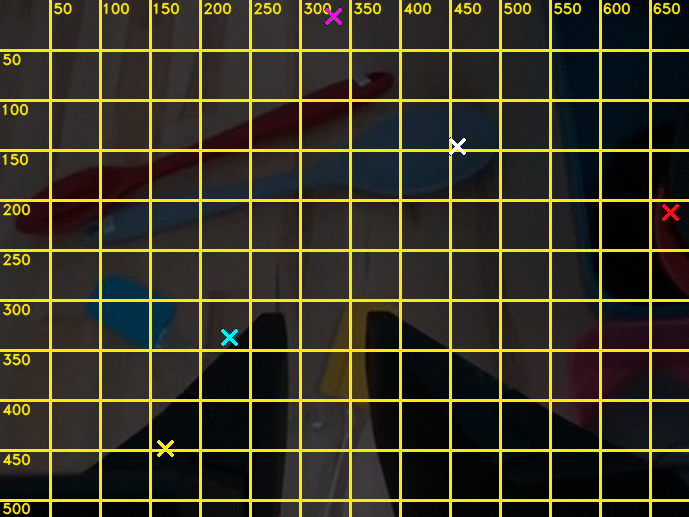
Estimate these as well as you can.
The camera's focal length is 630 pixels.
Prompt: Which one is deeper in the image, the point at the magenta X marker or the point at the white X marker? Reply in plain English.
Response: It would be the point at the magenta X marker.

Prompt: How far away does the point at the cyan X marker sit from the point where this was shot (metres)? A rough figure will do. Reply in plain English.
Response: Estimated at 0.38 meters.

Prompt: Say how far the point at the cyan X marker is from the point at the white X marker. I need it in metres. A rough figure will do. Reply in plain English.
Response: roughly 0.17 meters

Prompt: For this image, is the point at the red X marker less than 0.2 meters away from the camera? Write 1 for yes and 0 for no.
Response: 0

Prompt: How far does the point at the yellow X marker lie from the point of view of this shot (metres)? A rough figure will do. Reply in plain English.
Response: Approximately 0.06 meters.

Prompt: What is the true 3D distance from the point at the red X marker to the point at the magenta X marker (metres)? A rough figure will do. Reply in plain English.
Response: I'd say 0.25 meters.

